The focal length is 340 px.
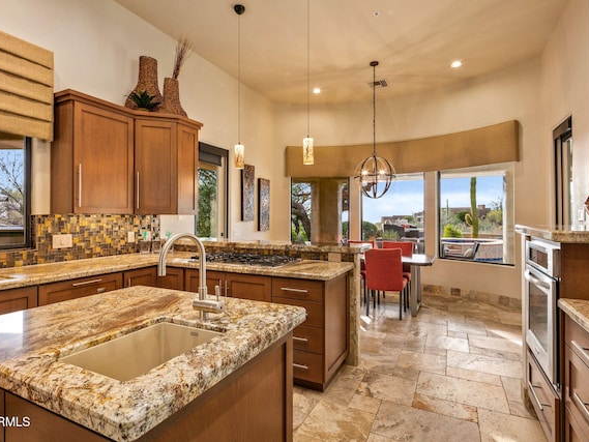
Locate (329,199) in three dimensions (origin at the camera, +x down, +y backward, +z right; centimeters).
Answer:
(-42, -661, 68)

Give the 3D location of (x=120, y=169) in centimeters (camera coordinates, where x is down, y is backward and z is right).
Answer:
(-49, -315, -164)

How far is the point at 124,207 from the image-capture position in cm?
320

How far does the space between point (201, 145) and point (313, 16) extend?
2.12 metres

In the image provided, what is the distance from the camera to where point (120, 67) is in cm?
348

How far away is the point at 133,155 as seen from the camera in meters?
3.27

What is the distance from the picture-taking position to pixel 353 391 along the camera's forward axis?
2588 millimetres

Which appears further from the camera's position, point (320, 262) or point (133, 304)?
point (320, 262)

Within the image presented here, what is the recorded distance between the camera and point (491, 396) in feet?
8.25

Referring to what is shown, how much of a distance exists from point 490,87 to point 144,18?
16.1ft

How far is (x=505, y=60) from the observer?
484 cm

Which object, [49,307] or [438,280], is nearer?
[49,307]

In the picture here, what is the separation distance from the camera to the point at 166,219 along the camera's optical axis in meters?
4.03

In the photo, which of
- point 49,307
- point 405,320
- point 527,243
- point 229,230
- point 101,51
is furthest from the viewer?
point 229,230

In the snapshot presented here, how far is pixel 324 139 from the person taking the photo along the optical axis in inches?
256

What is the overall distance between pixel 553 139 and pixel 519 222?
123 centimetres

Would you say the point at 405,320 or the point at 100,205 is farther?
the point at 405,320

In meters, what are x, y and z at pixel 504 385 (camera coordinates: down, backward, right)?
(1.29, -2.68, 1.64)

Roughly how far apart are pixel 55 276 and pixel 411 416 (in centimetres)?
264

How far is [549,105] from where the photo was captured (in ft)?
14.3

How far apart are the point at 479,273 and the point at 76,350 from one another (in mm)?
5686

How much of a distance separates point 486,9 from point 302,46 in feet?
6.77

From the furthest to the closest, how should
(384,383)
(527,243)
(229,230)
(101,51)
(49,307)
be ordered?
1. (229,230)
2. (101,51)
3. (384,383)
4. (527,243)
5. (49,307)
